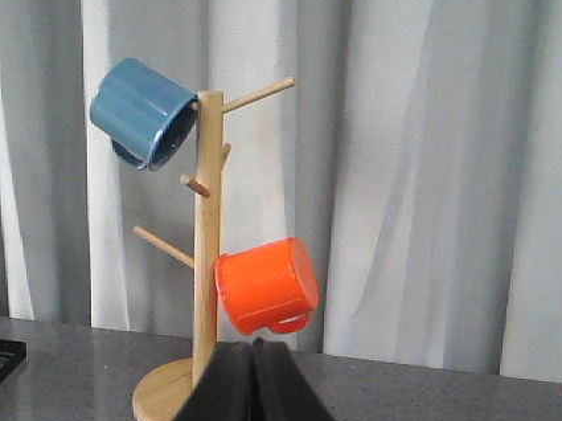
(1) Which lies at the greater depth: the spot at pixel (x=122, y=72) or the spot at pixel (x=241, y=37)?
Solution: spot at pixel (x=241, y=37)
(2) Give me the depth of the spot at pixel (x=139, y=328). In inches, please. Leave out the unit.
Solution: 29.4
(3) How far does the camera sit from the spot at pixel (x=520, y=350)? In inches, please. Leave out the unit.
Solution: 26.8
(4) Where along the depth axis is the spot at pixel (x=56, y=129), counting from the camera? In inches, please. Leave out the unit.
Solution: 28.4
